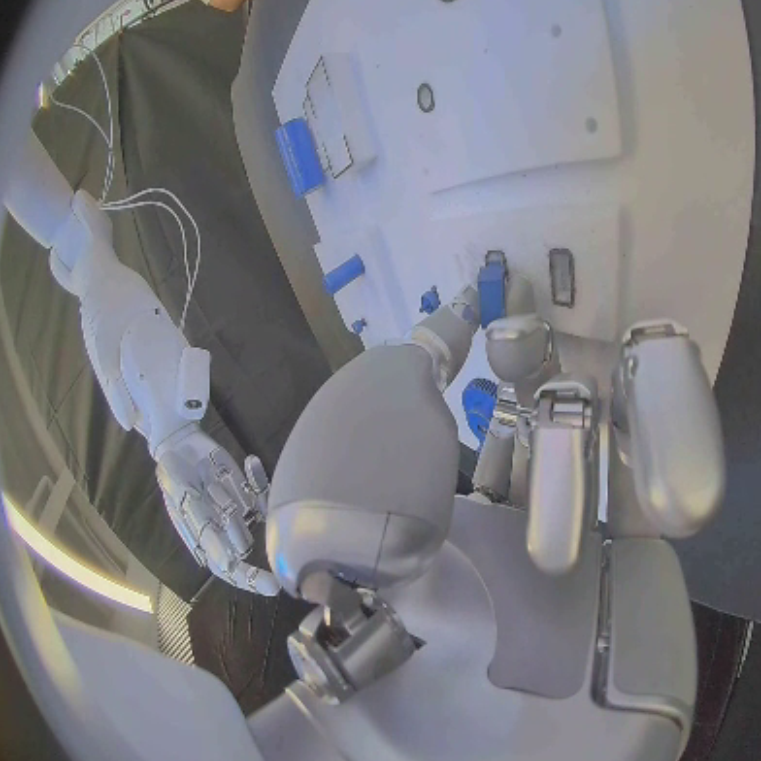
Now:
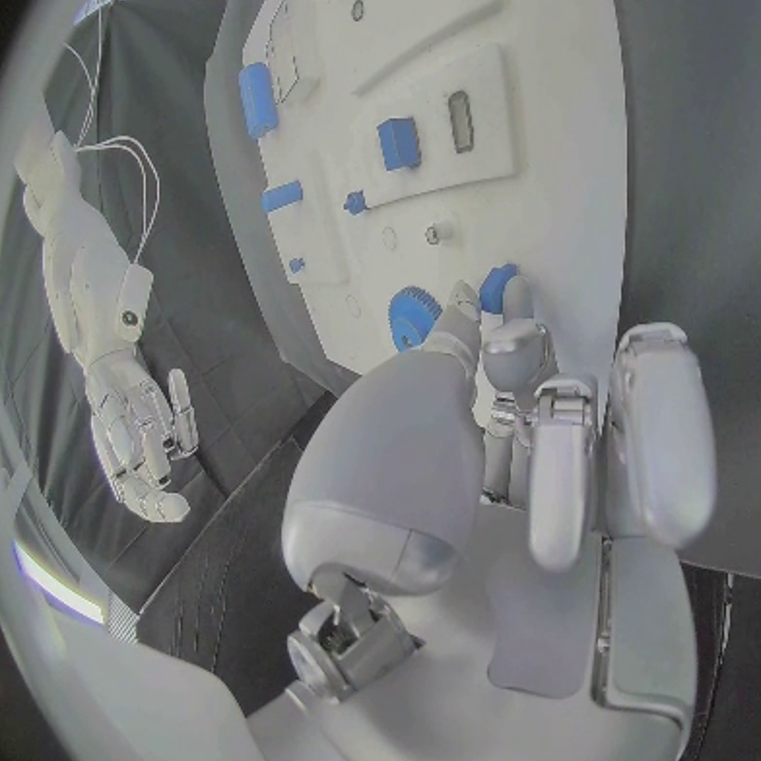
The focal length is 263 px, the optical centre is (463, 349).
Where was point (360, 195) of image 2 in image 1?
[433, 292]
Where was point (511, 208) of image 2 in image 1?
[604, 355]
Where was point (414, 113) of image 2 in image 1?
[506, 248]
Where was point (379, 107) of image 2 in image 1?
[460, 223]
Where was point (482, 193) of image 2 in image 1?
[576, 335]
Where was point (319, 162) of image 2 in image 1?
[383, 245]
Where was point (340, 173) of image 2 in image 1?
[410, 264]
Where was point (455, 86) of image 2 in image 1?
[559, 238]
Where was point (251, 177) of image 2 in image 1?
[299, 224]
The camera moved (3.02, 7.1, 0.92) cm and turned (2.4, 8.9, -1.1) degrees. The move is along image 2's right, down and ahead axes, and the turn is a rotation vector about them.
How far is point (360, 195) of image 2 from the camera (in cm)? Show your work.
In image 1: (433, 292)
Lens distortion: too large to triangulate
Depth ~ 18.0 cm
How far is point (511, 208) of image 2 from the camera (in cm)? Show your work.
In image 1: (604, 355)
Lens distortion: too large to triangulate
Depth ~ 13.4 cm
